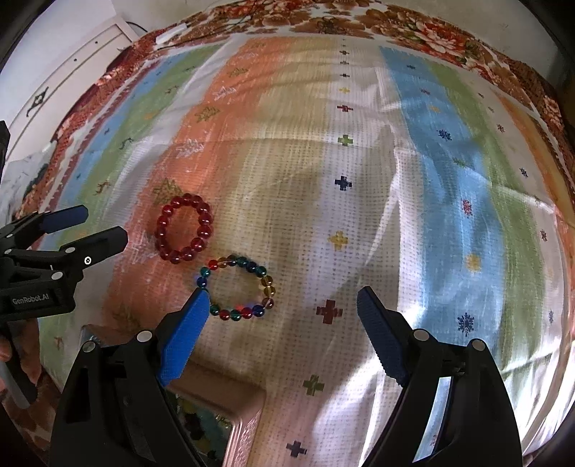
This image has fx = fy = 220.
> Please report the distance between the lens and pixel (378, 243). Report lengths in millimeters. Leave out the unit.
173
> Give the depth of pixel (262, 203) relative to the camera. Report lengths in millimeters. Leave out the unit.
203
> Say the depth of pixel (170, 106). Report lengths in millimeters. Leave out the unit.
299
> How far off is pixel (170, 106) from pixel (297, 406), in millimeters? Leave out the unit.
443
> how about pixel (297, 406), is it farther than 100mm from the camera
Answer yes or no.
yes
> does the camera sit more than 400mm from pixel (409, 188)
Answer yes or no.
no
